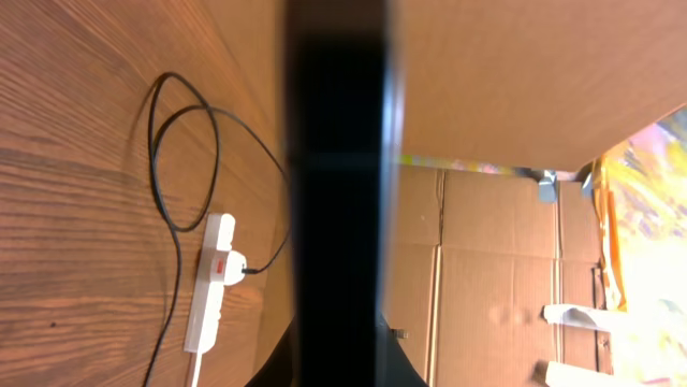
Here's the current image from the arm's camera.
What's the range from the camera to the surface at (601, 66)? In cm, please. Maybe 51.3 cm.
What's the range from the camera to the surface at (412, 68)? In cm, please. The camera is 56.8 cm from the surface at (412, 68).
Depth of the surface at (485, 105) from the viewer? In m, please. I'd say 0.654 m.
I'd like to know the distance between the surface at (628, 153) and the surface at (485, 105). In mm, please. Close to 626 mm.
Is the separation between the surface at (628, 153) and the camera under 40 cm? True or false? false
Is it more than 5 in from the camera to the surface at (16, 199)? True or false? true
